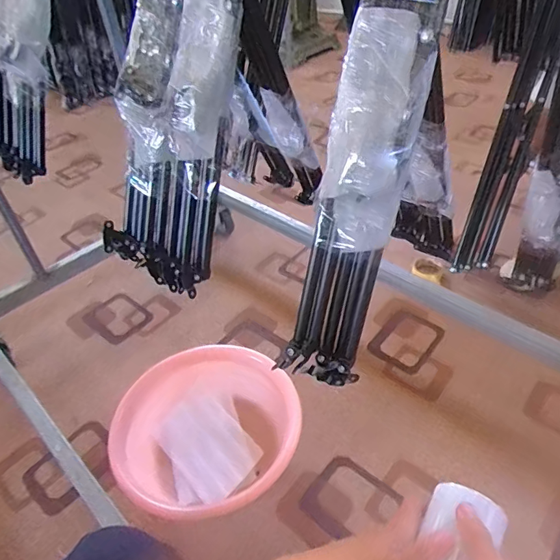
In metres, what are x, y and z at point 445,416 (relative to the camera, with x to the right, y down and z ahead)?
(0.362, 0.298, 1.007)

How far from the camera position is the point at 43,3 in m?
0.559

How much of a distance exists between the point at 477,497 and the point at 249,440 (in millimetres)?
632

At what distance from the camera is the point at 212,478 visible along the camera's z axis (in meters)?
0.916

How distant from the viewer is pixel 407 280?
1.238 m

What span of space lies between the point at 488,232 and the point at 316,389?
54.0cm

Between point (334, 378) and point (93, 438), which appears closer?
point (334, 378)

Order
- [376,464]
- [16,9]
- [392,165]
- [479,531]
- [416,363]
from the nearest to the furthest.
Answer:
1. [392,165]
2. [479,531]
3. [16,9]
4. [376,464]
5. [416,363]

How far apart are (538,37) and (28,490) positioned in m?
1.160

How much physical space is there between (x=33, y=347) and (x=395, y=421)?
0.950m

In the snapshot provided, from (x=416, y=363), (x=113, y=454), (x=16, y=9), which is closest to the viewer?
(x=16, y=9)

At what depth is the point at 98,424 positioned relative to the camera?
104.4cm

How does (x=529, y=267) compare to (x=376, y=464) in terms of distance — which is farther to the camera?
(x=376, y=464)

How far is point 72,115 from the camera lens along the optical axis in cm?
209.4

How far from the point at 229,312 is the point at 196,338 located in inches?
4.41

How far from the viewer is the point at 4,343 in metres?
1.119

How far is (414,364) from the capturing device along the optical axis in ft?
3.648

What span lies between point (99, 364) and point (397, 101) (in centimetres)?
109.0

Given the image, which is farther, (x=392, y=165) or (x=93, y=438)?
(x=93, y=438)

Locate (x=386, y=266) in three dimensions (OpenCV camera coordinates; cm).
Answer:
(28.8, -3.6, 123.9)

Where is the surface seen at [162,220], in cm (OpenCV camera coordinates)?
(-11.9, -6.0, 46.3)

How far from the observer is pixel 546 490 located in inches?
33.50

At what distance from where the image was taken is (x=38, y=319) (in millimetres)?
1224
